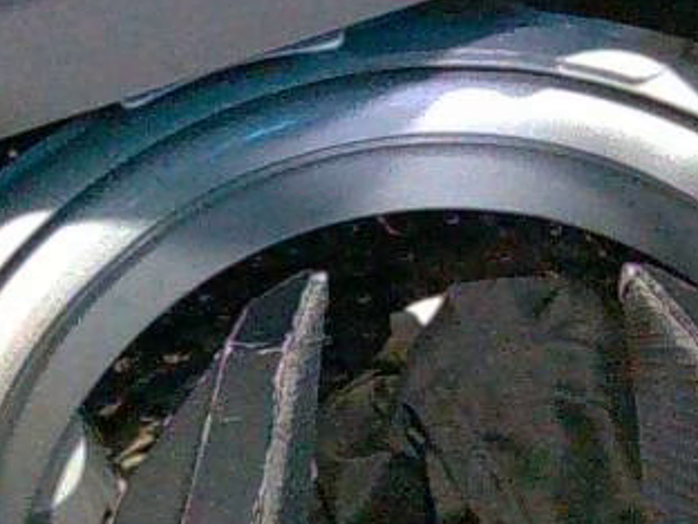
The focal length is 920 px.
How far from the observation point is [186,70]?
14.44 inches

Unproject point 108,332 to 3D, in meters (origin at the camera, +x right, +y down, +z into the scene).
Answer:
(-0.117, 0.034, 0.450)

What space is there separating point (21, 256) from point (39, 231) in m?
0.01

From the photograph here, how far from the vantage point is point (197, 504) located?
0.249 feet

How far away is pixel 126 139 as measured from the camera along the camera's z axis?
1.327ft

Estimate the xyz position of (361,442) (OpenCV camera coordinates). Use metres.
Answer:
(0.007, 0.099, 0.515)

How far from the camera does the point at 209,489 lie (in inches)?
3.02

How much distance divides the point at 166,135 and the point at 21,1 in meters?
0.11

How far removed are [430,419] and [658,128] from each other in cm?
19.5

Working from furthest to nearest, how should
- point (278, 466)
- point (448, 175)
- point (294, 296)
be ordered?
point (448, 175), point (294, 296), point (278, 466)

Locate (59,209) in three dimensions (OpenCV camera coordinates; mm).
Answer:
(-127, -23, 401)

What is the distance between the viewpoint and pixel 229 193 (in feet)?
1.48

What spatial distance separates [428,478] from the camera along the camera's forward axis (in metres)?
0.49

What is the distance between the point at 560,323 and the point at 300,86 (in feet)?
0.69

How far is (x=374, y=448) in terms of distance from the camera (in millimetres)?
509

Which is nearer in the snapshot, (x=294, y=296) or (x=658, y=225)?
(x=294, y=296)

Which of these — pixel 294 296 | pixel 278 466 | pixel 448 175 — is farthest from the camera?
pixel 448 175

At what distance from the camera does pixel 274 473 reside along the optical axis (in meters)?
0.08

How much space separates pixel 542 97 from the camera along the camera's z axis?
453 mm

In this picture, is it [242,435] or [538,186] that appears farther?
[538,186]

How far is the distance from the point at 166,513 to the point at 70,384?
37.9 cm

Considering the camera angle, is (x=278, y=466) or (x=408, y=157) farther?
(x=408, y=157)

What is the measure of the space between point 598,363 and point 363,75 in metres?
0.21
